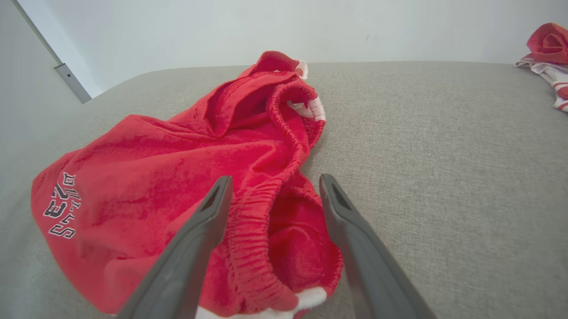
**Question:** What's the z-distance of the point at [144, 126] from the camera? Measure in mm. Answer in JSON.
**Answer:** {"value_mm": 190}

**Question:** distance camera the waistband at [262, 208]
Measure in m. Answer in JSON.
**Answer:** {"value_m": 0.111}

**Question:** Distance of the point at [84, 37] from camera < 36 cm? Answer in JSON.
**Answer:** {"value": false}

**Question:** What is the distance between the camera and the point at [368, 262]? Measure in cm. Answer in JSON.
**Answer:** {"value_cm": 6.6}

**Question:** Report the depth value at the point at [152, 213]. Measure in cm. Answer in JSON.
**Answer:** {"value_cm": 15.9}

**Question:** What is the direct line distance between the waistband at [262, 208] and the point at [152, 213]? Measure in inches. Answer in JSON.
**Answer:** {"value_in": 4.0}

